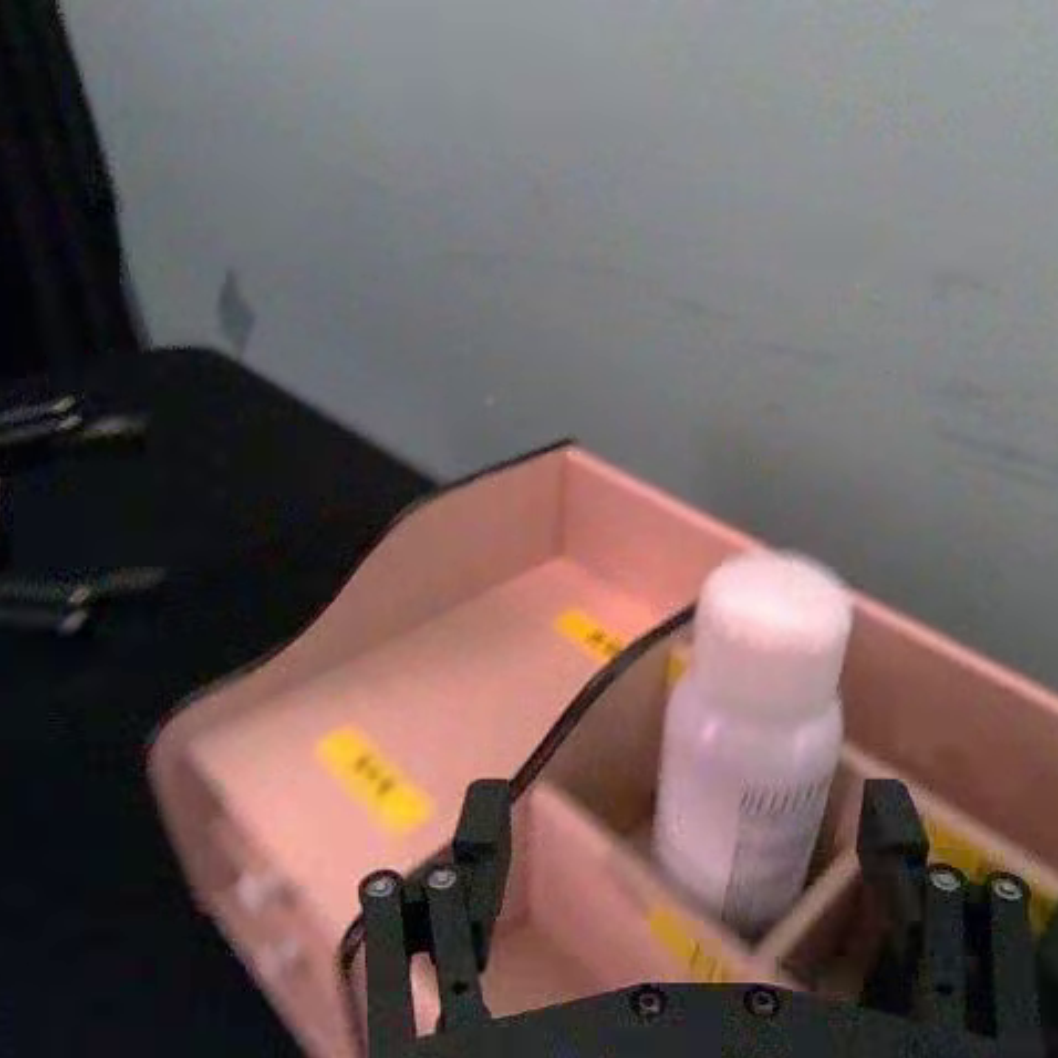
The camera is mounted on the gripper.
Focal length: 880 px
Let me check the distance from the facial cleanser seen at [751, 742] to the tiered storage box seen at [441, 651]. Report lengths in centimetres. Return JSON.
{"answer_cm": 17}
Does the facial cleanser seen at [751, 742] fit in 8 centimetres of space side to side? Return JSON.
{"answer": true}
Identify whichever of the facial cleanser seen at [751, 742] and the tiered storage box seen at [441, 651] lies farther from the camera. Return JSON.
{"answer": "tiered storage box"}
